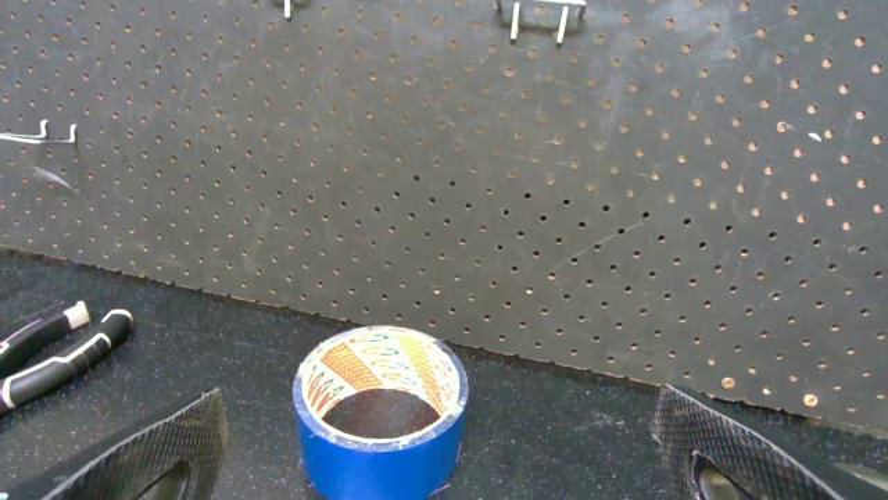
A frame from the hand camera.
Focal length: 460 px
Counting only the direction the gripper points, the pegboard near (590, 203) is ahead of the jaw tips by twenty-one centimetres.
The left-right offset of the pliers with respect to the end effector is twenty-five centimetres to the left.
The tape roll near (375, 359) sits nineteen centimetres from the gripper's fingertips.
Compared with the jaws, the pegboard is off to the right.
